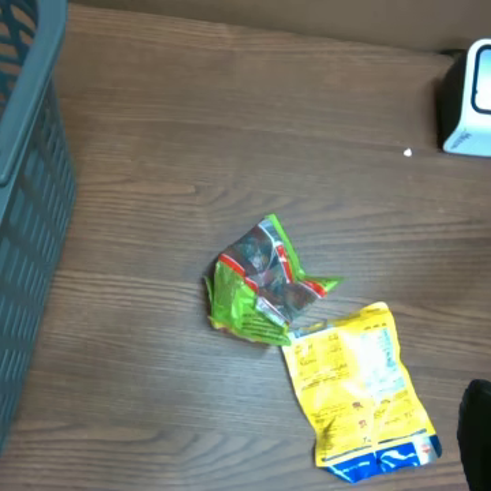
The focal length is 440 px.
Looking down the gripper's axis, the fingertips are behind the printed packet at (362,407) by 28.2cm.
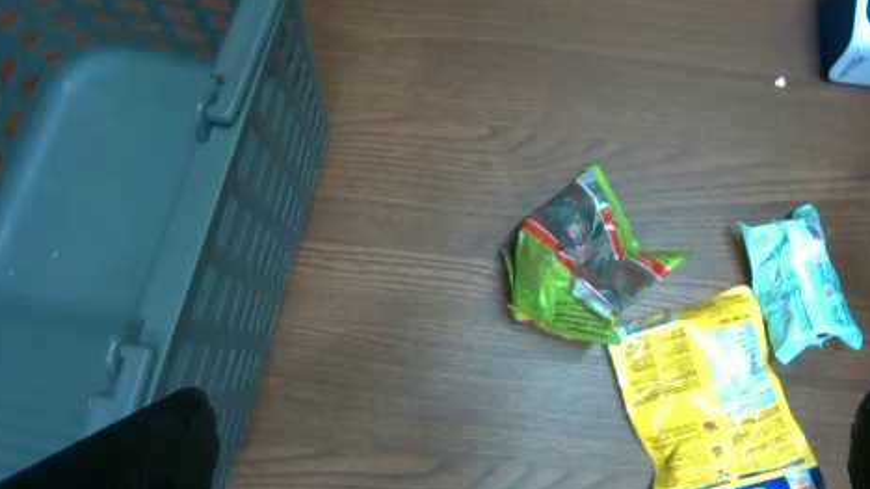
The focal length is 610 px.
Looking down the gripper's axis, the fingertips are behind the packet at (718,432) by 28.0cm.
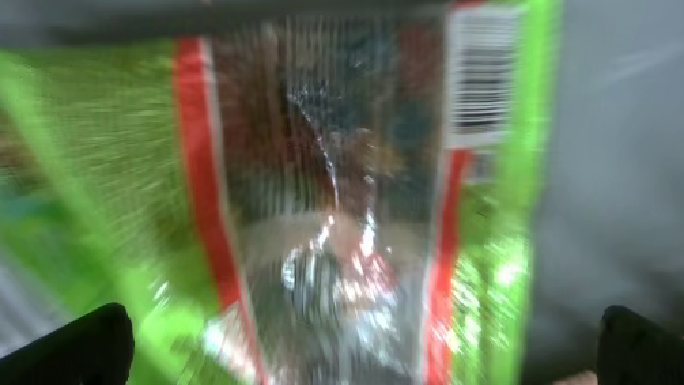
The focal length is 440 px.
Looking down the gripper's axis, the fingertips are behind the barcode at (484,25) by 6.0cm.
